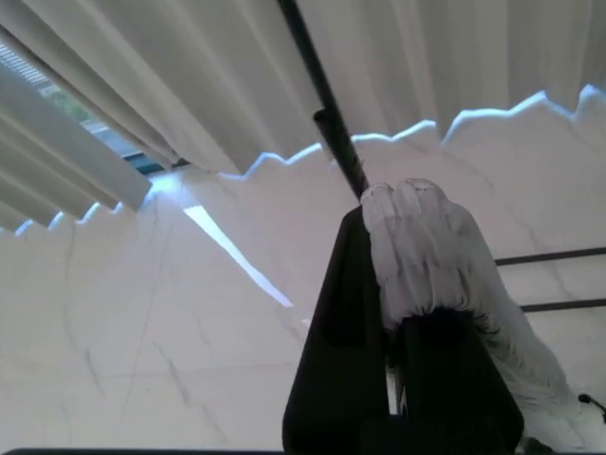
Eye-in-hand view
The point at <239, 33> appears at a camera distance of 1.23 m.
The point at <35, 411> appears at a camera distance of 1.54 m.
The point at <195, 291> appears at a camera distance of 1.54 m.
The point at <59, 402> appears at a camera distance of 1.52 m.
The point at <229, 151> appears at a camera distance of 1.65 m.
